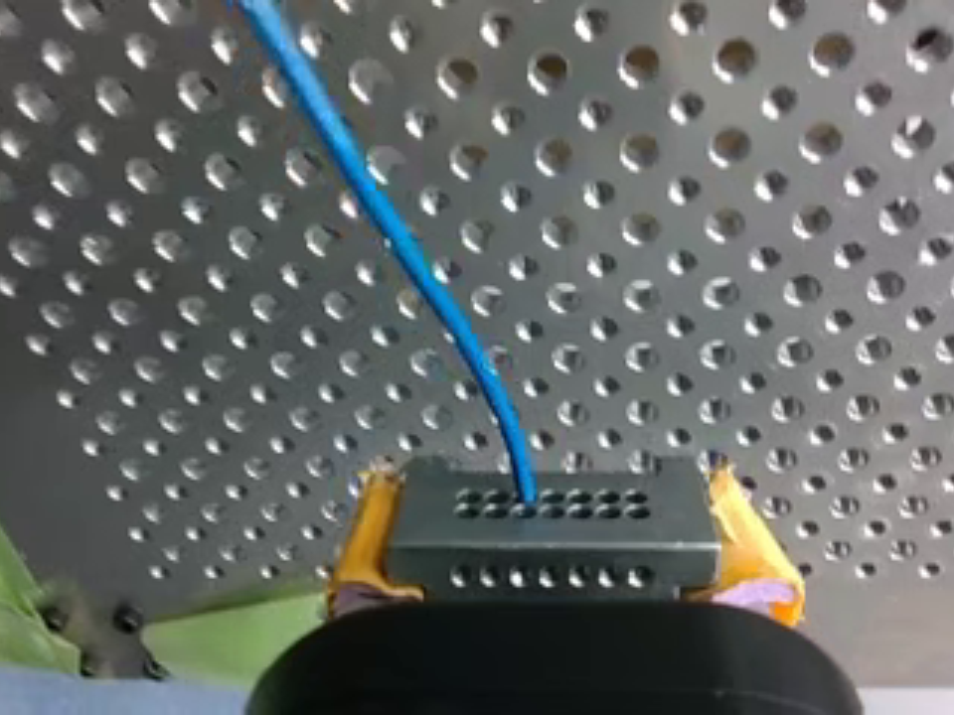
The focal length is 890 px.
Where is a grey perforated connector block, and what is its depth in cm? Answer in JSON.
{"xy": [612, 540], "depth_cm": 11.1}
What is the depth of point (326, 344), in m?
0.251
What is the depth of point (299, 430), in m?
0.272
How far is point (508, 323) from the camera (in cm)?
24.2
